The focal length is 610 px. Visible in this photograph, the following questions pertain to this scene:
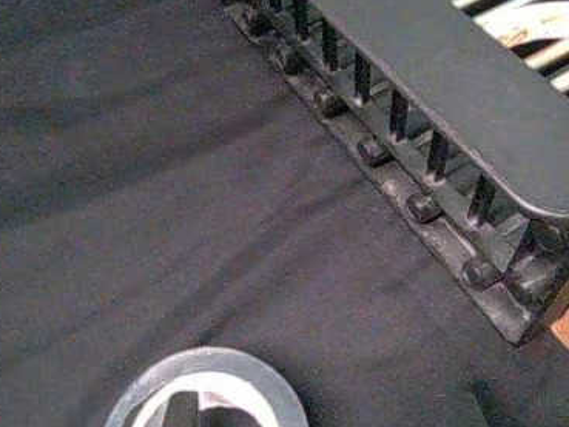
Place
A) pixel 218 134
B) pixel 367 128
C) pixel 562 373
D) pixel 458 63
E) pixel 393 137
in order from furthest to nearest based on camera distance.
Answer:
pixel 218 134 > pixel 367 128 > pixel 393 137 > pixel 562 373 > pixel 458 63

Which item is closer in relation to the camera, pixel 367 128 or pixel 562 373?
pixel 562 373

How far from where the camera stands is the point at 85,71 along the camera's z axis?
0.295 meters

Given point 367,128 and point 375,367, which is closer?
point 375,367

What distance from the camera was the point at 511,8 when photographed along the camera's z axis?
0.269m

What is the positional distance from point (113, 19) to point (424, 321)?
22.3 cm

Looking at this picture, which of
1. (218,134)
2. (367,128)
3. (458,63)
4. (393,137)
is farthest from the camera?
(218,134)

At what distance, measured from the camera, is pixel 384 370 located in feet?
0.640

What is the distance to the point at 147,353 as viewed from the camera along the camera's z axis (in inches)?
8.18

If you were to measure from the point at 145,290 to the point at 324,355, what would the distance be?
70 mm

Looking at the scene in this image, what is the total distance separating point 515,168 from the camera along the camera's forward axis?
12.9 centimetres

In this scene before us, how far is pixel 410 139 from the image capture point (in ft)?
0.723

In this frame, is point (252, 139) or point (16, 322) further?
point (252, 139)

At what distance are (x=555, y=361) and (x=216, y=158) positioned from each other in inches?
5.88

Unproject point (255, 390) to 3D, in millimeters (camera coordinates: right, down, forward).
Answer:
(-8, 51, 172)

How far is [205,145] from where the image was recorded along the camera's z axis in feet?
0.850

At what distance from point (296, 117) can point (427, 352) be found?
0.117 metres

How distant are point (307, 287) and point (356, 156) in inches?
2.29

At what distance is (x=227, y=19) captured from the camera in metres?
0.307

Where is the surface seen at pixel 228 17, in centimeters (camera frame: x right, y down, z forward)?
(-2.8, -9.8, 30.7)

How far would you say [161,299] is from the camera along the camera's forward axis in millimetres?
220

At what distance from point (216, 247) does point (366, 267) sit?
57 millimetres

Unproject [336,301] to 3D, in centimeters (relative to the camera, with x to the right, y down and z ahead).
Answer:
(1.8, 3.1, 21.1)
